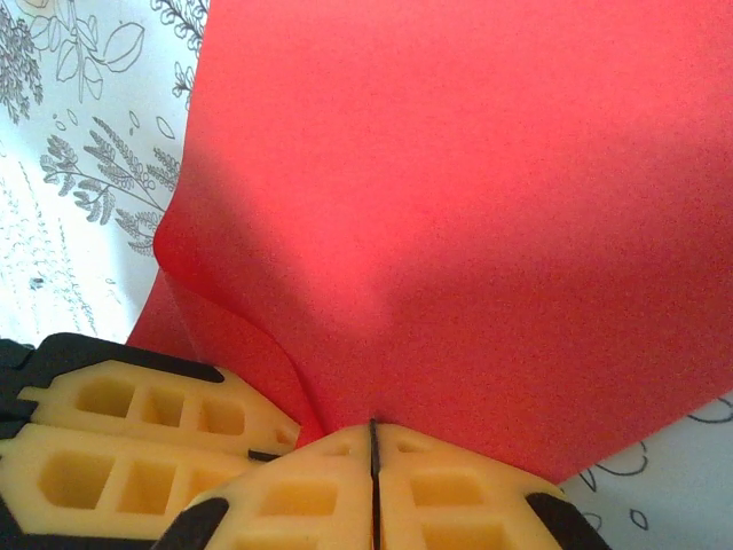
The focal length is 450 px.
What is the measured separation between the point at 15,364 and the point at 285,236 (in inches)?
2.34

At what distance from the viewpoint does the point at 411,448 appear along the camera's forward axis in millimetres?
79

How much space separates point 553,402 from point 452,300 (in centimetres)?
2.1

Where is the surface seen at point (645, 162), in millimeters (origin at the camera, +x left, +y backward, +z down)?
(-31, -49, -13)

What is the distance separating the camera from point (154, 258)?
126 millimetres

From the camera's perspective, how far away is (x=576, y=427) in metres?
0.064

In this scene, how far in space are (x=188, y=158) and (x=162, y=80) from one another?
0.018 meters

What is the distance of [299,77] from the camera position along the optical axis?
0.073 metres

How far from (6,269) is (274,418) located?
0.682 feet

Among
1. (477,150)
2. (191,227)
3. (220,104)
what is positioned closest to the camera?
(477,150)

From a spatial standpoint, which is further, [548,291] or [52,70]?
[52,70]

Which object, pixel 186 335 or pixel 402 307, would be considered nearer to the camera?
pixel 402 307

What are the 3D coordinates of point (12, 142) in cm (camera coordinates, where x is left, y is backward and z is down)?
(13.2, -16.3, -4.9)

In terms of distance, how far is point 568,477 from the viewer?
0.221 ft

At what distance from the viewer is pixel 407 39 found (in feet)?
0.200

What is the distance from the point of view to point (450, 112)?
0.061m

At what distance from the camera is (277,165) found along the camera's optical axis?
0.273 feet

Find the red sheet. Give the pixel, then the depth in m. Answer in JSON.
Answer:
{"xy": [481, 195], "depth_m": 0.062}
